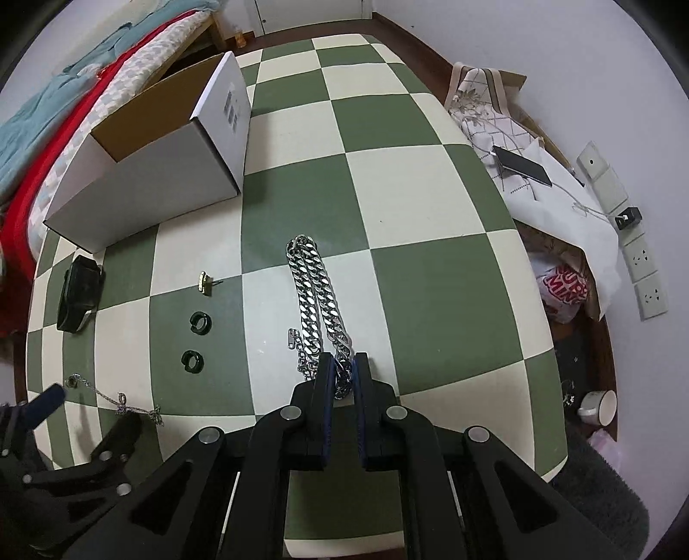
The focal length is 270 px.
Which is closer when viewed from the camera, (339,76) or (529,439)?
(529,439)

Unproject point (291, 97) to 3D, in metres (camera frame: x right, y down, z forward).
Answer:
(-0.049, -0.187, 0.201)

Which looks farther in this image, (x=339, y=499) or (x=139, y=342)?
(x=139, y=342)

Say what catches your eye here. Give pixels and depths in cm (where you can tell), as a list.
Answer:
- phone (522, 165): 44.3 cm
- heavy silver chain (317, 297)
- checkered tabletop (431, 276): 14.0 cm
- mug (599, 408)

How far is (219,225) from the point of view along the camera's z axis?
16.0 centimetres

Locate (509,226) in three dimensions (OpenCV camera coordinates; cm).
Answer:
(10.9, -4.3, 14.6)

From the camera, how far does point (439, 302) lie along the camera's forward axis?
0.135 metres

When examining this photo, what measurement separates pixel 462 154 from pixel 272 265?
0.519 feet

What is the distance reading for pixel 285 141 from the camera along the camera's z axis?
0.180 meters

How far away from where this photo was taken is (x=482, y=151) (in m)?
0.474

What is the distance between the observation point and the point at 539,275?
0.449 m

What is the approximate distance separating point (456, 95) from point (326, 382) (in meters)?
0.685

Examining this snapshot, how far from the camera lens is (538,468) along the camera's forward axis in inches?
3.91

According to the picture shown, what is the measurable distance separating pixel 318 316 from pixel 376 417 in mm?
70

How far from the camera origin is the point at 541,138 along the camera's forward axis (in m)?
0.480

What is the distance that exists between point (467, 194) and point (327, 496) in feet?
0.655

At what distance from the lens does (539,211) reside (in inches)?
14.72

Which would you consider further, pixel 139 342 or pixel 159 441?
pixel 139 342
